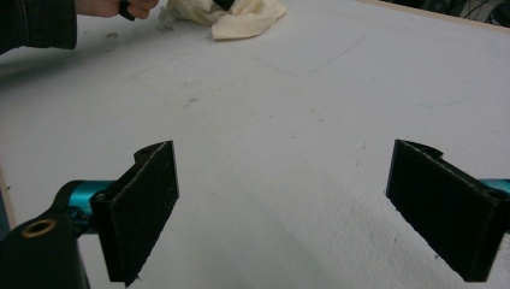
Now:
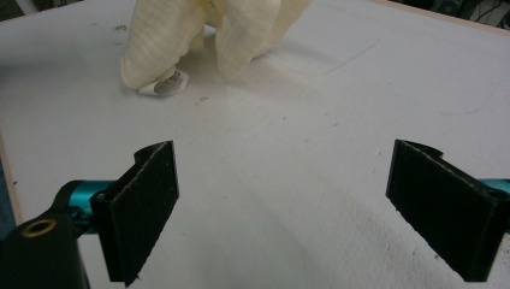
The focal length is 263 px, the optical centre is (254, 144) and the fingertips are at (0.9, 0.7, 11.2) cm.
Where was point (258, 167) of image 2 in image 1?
[245, 164]
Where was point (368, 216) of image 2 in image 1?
[351, 206]
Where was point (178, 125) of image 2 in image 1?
[168, 126]
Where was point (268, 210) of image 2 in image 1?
[255, 204]
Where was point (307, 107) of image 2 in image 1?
[293, 105]
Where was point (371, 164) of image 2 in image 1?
[354, 156]
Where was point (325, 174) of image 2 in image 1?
[310, 167]
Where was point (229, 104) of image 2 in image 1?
[217, 104]
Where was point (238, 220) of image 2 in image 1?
[226, 216]
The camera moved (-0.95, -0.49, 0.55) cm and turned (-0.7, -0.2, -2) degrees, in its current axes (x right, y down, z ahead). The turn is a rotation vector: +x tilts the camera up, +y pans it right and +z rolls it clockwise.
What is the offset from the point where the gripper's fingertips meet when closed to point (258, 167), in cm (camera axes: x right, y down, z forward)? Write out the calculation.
In image 1: (245, 164)
Lens distortion: small
With the camera's turn undone = (245, 164) rotated by (0.7, 0.2, 2) degrees = (245, 160)
Disparity in x = 245 - 258 = -13 px
Pixels from centre = 245 - 254 = -9 px
Depth = (focal length * move right - pixels from centre * move ahead) / disparity = (263 * (-0.95) - (-9) * 0.55) / (-13) = (-249.85 - (-4.95)) / (-13) = -244.9 / (-13) = 18.8 cm
Right of the camera = (x - centre x) * depth / focal length = (258 - 254) * 18.8 / 263 = 0.3 cm
Down from the camera = (y - centre y) * depth / focal length = (167 - 144) * 18.8 / 263 = 1.6 cm
From the fingertips = (right, down, depth) - fingertips = (0.3, 1.6, 18.8) - (0.9, 0.7, 11.2) = (-0.6, 0.9, 7.6) cm
If I closed now, would that point be between the fingertips? no
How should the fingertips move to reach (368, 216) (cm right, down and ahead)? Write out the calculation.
In image 1: (351, 206)
Lens distortion: small
With the camera's turn undone = (351, 206) rotated by (0.7, 0.2, 2) degrees = (350, 206)
Disparity in x = 350 - 368 = -18 px
Pixels from centre = 350 - 254 = 96 px
Depth = (focal length * move right - pixels from centre * move ahead) / disparity = (263 * (-0.95) - 96 * 0.55) / (-18) = (-249.85 - 52.8) / (-18) = -302.65 / (-18) = 16.8 cm
Right of the camera = (x - centre x) * depth / focal length = (368 - 254) * 16.8 / 263 = 7.3 cm
Down from the camera = (y - centre y) * depth / focal length = (216 - 144) * 16.8 / 263 = 4.6 cm
From the fingertips = (right, down, depth) - fingertips = (7.3, 4.6, 16.8) - (0.9, 0.7, 11.2) = (6.4, 3.9, 5.6) cm
If I closed now, would that point be between the fingertips? no
